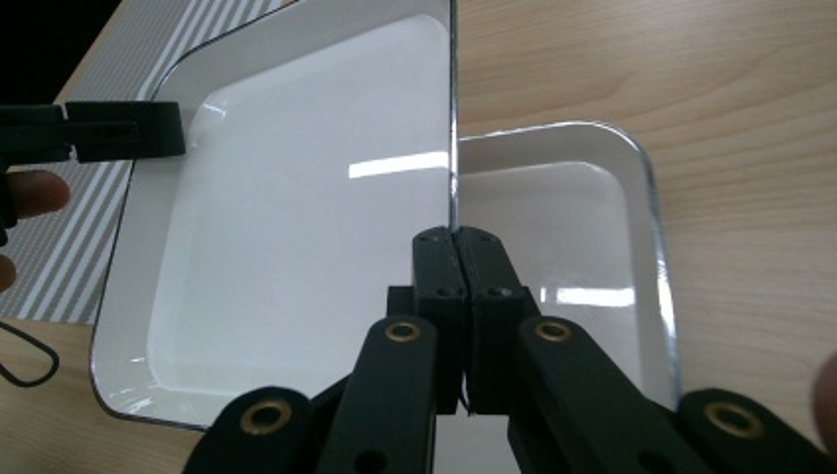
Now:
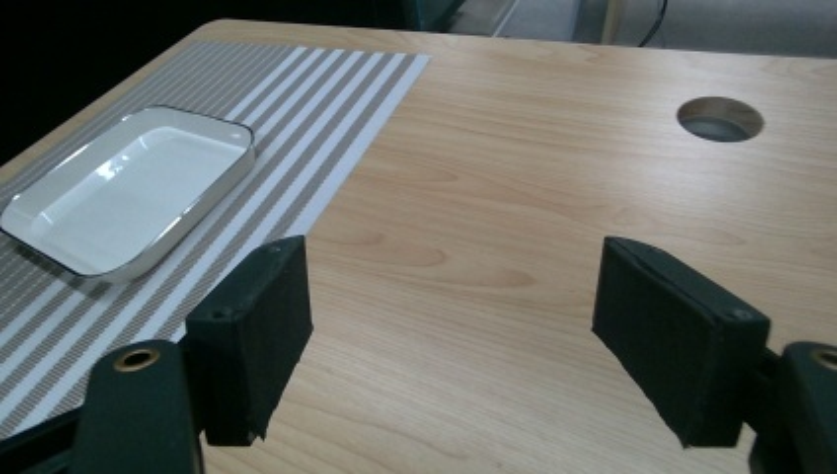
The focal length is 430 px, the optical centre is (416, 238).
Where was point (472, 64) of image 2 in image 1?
out of view
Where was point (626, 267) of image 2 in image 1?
on the gripper
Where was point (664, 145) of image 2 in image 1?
out of view
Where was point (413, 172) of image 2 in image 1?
out of view
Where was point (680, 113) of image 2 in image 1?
out of view
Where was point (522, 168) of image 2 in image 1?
out of view
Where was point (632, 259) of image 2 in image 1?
on the gripper
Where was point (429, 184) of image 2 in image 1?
out of view
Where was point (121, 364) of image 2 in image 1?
on the gripper
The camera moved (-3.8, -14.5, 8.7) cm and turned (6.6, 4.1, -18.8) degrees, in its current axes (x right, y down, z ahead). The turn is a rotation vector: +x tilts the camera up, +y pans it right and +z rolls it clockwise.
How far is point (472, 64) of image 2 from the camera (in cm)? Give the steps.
In image 1: out of view, so can't triangulate
Depth by eye ≈ 36.6 cm
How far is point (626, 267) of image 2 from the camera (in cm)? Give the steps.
In image 1: it moves with the camera, so can't triangulate
Depth by eye ≈ 8.8 cm
